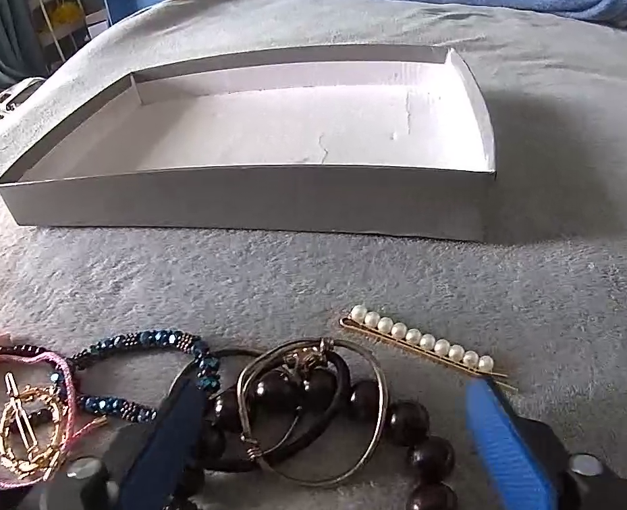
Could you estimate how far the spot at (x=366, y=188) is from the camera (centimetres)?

The spot at (x=366, y=188) lies at roughly 16.9 centimetres from the camera.

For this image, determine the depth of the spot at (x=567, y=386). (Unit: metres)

The distance between the lens and the spot at (x=567, y=386) is 0.122 metres.

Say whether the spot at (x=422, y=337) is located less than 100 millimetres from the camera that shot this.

no

